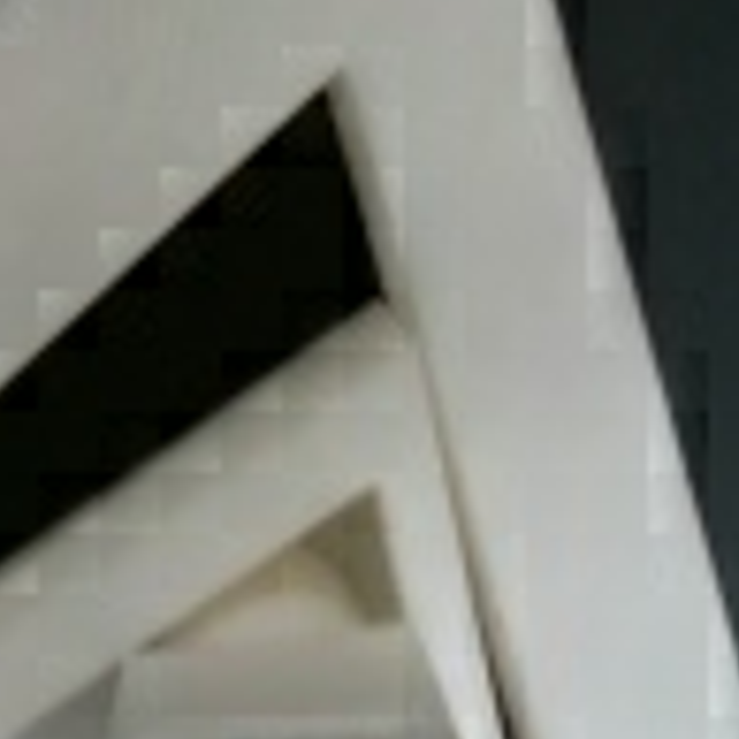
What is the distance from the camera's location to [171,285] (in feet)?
0.477

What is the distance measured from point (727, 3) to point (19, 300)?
0.290ft

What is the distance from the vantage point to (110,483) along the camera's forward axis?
0.146m

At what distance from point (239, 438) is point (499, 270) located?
0.028 meters

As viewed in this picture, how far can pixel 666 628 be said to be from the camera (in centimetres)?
13.0

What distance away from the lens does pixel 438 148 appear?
12.3cm

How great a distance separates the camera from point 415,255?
123 millimetres

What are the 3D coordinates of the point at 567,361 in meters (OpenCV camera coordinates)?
(0.020, 0.000, 0.126)

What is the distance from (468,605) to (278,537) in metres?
0.021

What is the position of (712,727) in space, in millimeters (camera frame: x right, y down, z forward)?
(36, 21, 132)

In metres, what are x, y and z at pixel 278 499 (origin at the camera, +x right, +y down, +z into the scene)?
(-0.009, 0.007, 0.123)

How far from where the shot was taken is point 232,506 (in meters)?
0.122

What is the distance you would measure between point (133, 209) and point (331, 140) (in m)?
0.034

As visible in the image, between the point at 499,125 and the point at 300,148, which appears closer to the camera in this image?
the point at 499,125

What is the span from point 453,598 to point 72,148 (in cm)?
4.7

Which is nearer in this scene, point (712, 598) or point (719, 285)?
point (712, 598)

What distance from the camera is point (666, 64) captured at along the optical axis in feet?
0.501

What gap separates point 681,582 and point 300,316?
48mm

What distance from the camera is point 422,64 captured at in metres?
0.122

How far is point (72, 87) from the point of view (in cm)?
11.8

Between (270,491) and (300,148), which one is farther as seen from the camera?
(300,148)
